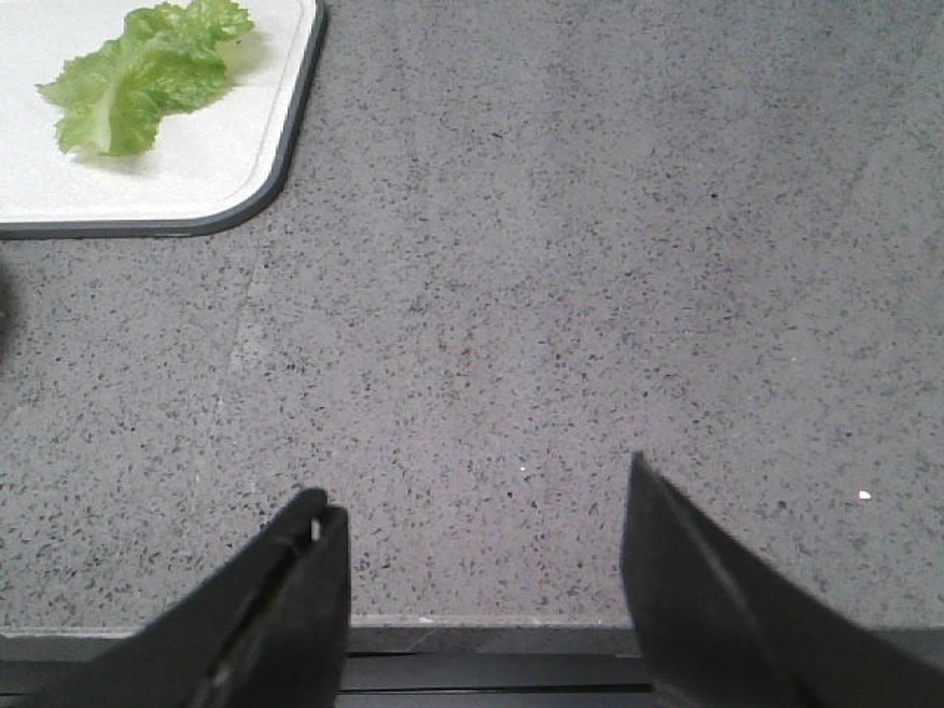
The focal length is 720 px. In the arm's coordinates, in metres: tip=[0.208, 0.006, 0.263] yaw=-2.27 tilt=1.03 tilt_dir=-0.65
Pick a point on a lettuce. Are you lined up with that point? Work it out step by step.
Lettuce: pixel (165, 67)
Spot straight below the gripper: below the image
Error right in the image ~ -0.196 m
Error up in the image ~ 0.354 m
Image right, in the arm's axes = (cos(yaw), sin(yaw)) = (cos(-2.27), sin(-2.27)) = (-0.644, -0.765)
Image up, in the arm's axes = (-sin(yaw), cos(yaw)) = (0.765, -0.644)
Move = error right * image right + error up * image up = -0.196 * (-0.644, -0.765) + 0.354 * (0.765, -0.644) = (0.397, -0.078) m
Goal = tip + move = (0.208, 0.006) + (0.397, -0.078) = (0.605, -0.072) m
Length of the move = sqrt(0.397**2 + (-0.078)**2) = 0.405 m
Lined up (within 0.02 m)? 0.405 >= 0.02, so no
